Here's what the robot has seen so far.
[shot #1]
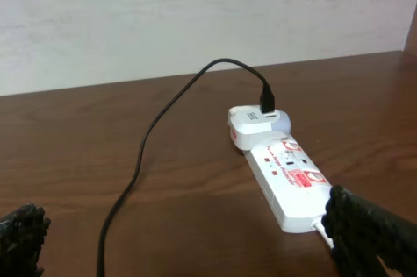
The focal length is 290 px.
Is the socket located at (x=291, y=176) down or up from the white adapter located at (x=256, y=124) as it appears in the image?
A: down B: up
A
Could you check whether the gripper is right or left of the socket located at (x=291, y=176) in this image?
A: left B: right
A
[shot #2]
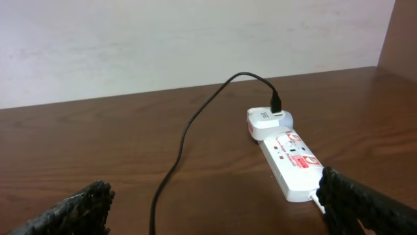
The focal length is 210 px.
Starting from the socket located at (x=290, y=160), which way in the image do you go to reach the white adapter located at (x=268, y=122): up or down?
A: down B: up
B
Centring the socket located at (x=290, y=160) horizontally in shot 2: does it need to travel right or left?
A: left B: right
A
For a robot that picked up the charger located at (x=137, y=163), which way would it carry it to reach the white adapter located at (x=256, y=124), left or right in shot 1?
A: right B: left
A
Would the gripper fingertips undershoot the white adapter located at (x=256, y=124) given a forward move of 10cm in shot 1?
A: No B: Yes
B
